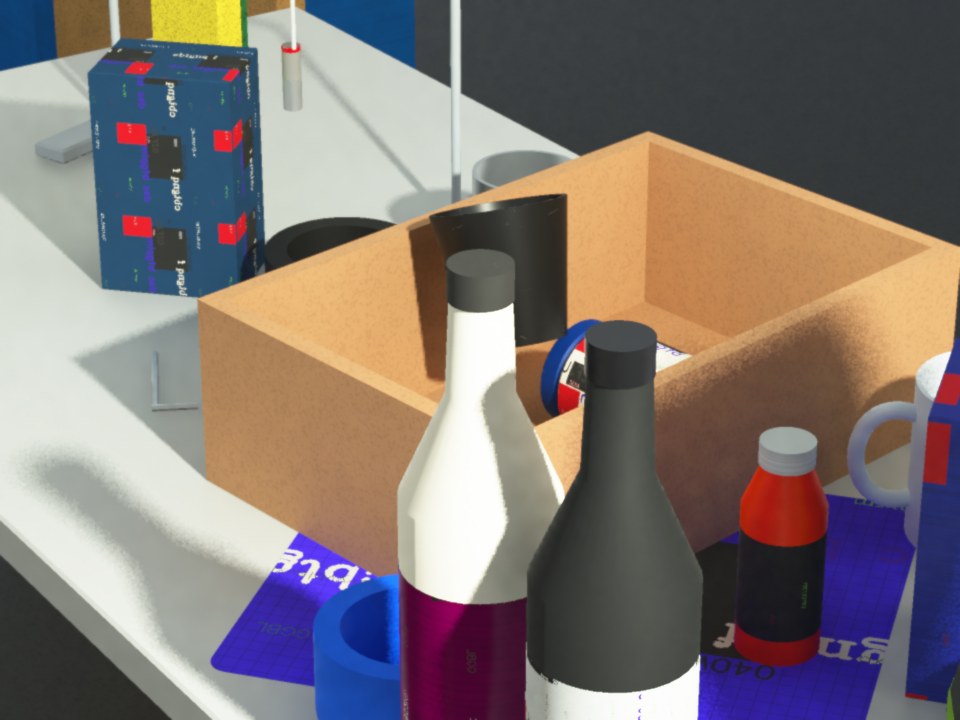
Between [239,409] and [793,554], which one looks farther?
[239,409]

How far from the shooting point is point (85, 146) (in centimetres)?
209.3

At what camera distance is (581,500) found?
1.151 meters

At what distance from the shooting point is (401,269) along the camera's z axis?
1.678 m

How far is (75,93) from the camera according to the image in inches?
87.21

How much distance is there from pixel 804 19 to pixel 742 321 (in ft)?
9.338

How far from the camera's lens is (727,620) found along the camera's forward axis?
1496 millimetres

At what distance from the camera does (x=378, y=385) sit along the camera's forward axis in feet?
4.874

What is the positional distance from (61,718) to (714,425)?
4.386ft

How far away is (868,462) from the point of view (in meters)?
1.655

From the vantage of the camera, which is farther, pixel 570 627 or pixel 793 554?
pixel 793 554

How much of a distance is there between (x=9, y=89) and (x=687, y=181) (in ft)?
2.250

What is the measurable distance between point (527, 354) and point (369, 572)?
0.286 metres

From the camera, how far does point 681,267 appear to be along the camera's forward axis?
181.7cm

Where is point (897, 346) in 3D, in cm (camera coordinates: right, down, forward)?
(25.0, -0.8, 163.6)

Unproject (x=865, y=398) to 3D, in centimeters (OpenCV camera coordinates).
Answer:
(23.0, 2.3, 163.0)

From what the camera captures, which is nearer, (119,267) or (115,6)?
(119,267)
